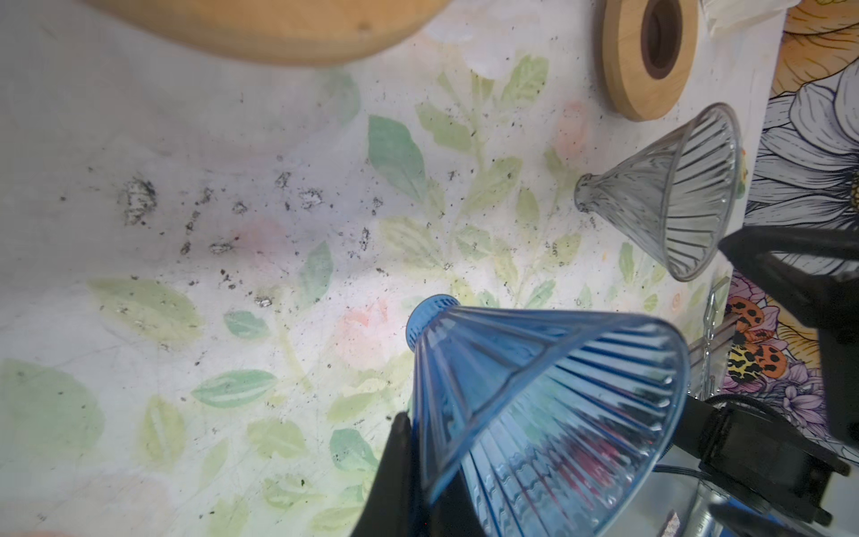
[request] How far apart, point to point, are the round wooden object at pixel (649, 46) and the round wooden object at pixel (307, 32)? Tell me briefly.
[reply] Just about 27.5 cm.
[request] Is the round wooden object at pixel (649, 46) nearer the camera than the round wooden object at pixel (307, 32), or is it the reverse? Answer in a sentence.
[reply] That would be the round wooden object at pixel (307, 32).
